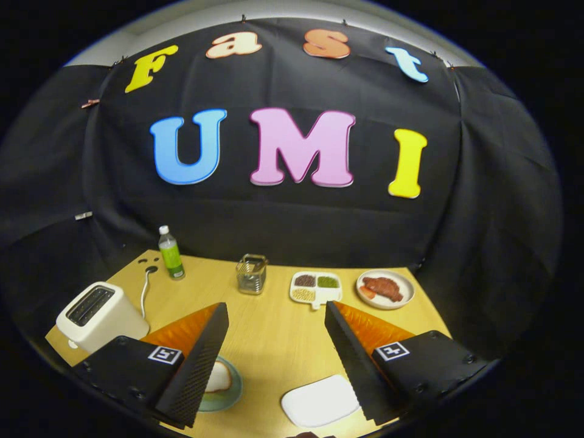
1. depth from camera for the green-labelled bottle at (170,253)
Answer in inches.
Looks like 21.5 inches.
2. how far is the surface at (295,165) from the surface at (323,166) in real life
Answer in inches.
That's roughly 3.6 inches.
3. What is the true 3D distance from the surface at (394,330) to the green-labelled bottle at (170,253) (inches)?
About 25.3 inches, straight-line.
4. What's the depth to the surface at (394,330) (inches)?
3.6 inches, roughly.
